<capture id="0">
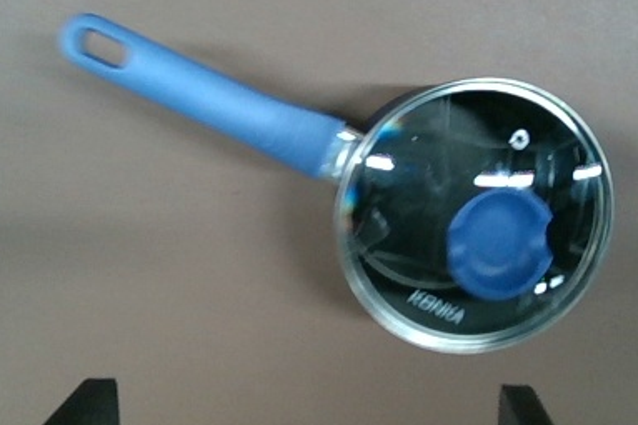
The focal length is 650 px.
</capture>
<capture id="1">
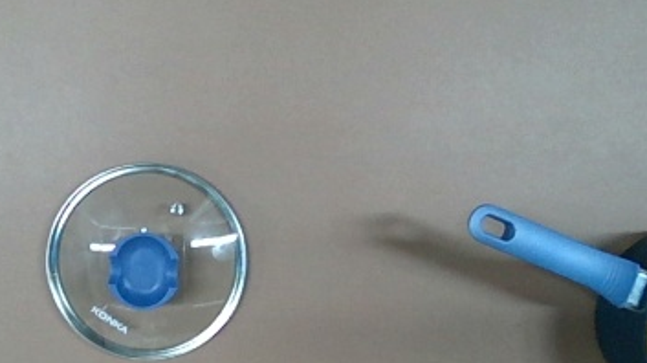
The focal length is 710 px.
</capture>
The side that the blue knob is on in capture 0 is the right.
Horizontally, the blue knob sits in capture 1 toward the left.
